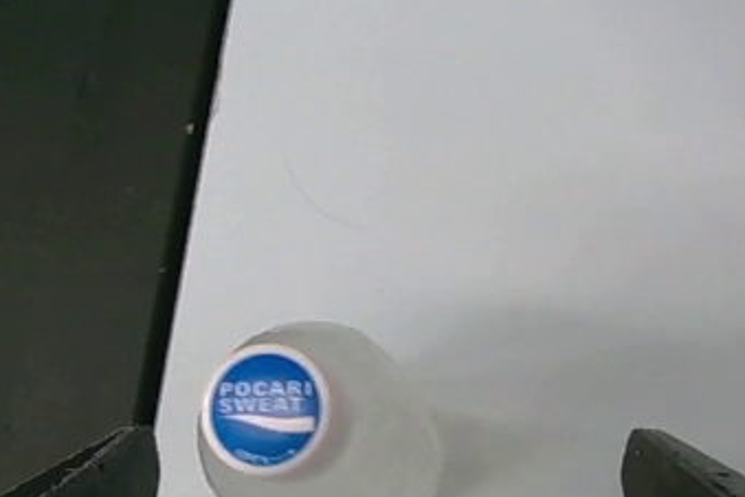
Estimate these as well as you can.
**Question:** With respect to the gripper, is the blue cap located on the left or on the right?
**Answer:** left

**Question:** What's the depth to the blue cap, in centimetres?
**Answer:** 18

